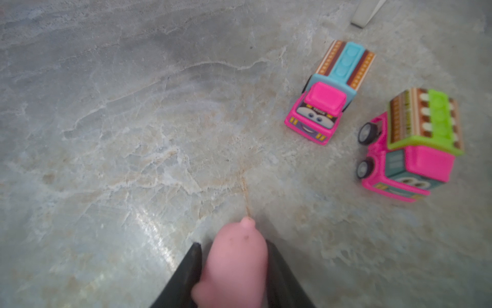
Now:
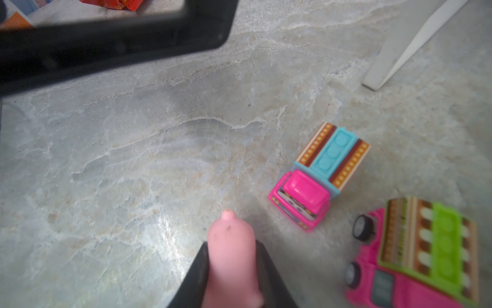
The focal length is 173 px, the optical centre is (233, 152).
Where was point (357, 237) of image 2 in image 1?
[363, 142]
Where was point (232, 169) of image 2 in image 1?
[245, 106]
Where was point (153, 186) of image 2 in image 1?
[165, 130]
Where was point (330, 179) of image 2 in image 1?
[347, 83]
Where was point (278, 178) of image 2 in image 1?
[289, 107]
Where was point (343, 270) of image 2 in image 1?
[354, 170]
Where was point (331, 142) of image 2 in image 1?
[343, 55]
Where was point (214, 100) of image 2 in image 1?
[214, 45]
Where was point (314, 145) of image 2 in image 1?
[329, 59]
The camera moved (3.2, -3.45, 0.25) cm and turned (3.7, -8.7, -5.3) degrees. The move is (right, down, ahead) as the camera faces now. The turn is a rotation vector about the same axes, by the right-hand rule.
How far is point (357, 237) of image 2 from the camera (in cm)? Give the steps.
Same point in image 1: (363, 142)
Lens distortion: small, but non-square pixels can throw off triangulation
Estimated depth ≈ 9.3 cm
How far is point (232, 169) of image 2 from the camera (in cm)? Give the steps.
Same point in image 1: (245, 106)
Lens distortion: small
Without the rotation = (245, 106) rotated by (-3.7, 8.7, 5.3) degrees = (275, 119)
Shift in y = 119 - 169 = -50 px
Pixels from centre = 119 - 152 = -33 px
Depth = (focal length × move down - pixels from centre × move ahead) / shift = (173 × (-3.45) - (-33) × 0.25) / (-50) = (-596.85 - (-8.25)) / (-50) = -588.6 / (-50) = 11.8 cm
